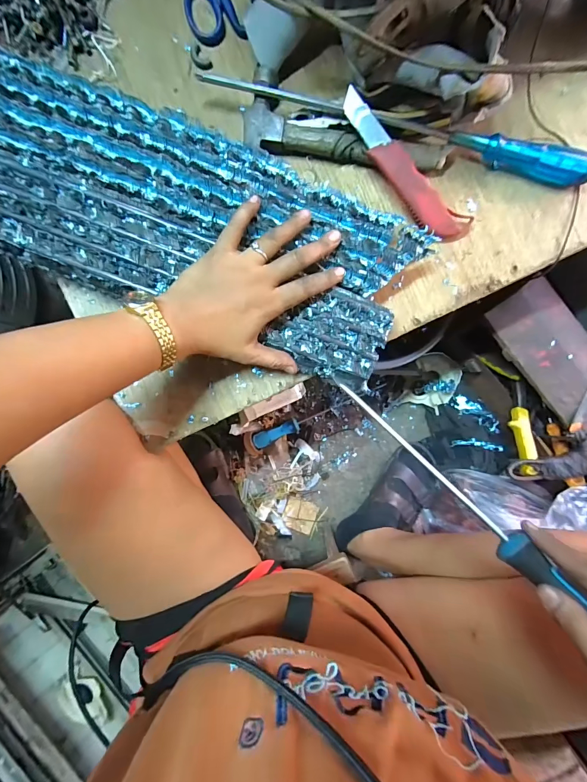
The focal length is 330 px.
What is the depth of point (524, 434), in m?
0.513
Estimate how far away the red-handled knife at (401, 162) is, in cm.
32.8
